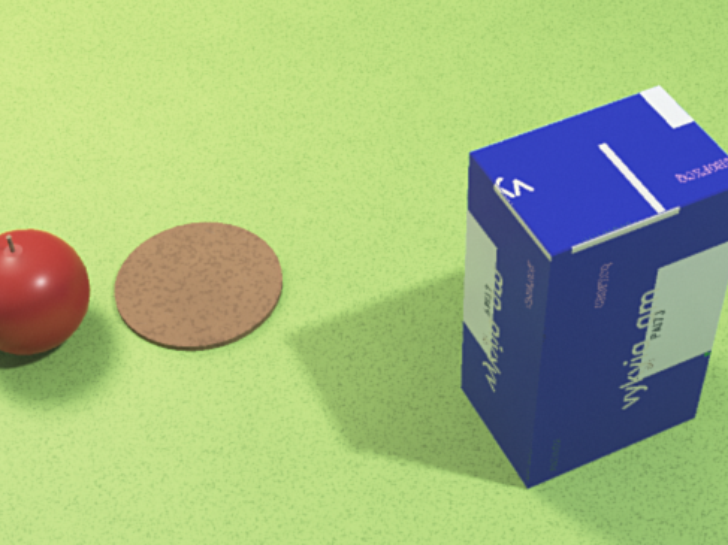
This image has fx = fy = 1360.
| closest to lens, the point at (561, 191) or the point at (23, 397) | the point at (561, 191) |
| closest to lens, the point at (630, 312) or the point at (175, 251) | the point at (630, 312) |
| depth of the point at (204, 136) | 824 mm |
